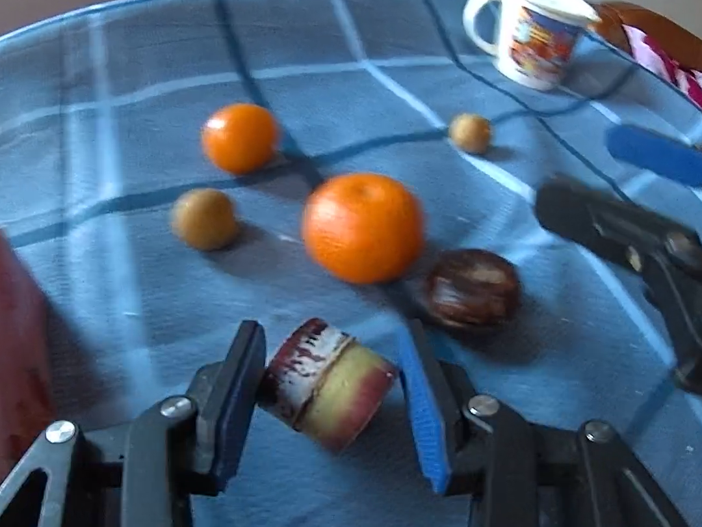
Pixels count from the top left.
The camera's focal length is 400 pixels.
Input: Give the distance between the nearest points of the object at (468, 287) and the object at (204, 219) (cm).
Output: 8.1
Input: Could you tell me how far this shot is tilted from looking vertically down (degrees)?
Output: 39
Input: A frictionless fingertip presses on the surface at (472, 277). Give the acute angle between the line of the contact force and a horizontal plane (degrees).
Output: 77
